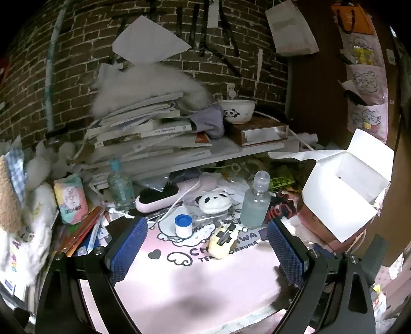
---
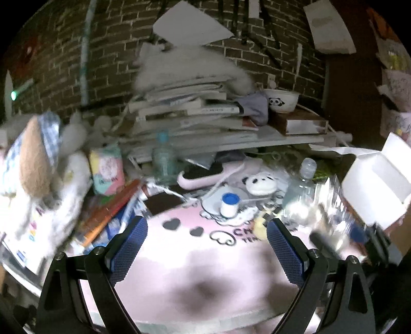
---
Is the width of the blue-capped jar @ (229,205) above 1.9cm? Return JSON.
{"value": true}
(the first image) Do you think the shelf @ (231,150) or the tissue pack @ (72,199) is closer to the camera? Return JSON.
{"value": "tissue pack"}
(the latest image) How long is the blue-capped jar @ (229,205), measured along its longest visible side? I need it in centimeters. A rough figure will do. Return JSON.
{"value_cm": 4}
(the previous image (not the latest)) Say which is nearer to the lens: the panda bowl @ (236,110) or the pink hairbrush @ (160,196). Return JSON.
{"value": "pink hairbrush"}
